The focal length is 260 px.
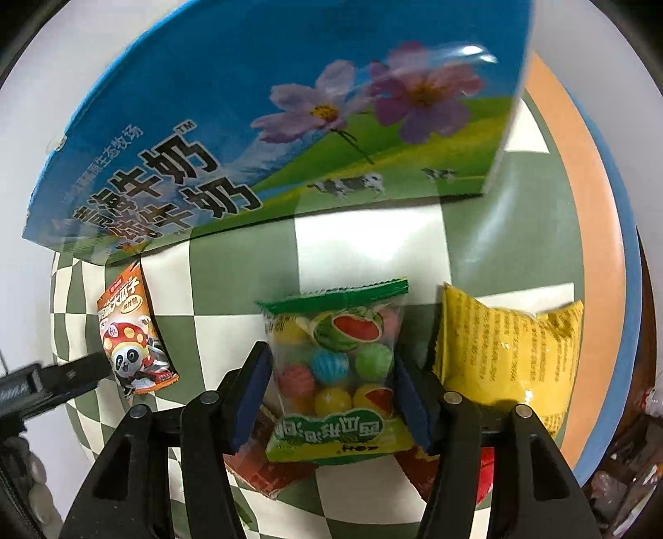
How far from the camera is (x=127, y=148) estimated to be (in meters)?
0.06

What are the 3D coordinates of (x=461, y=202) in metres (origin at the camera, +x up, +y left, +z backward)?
(0.040, -0.068, -0.115)

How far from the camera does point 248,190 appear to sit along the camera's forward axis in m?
0.11

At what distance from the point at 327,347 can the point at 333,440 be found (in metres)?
0.04

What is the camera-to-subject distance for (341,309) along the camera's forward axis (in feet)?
0.32

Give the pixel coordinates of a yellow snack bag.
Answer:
[506, 365]

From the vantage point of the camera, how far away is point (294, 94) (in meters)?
0.06

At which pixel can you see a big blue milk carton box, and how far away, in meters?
[249,145], 0.080 meters

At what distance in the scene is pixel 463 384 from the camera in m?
0.09

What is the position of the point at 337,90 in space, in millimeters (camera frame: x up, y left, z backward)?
(54, -2, -58)

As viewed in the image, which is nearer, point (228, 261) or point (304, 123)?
point (304, 123)

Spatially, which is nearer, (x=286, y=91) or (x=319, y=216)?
(x=286, y=91)

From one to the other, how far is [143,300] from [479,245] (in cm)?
22.9

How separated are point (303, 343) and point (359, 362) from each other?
2.2cm

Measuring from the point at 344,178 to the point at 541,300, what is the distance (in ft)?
0.38

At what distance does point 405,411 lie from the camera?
0.08 metres

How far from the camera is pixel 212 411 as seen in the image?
6.6cm

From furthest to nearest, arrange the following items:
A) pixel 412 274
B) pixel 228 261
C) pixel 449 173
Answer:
1. pixel 228 261
2. pixel 412 274
3. pixel 449 173

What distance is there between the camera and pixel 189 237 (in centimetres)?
16.1
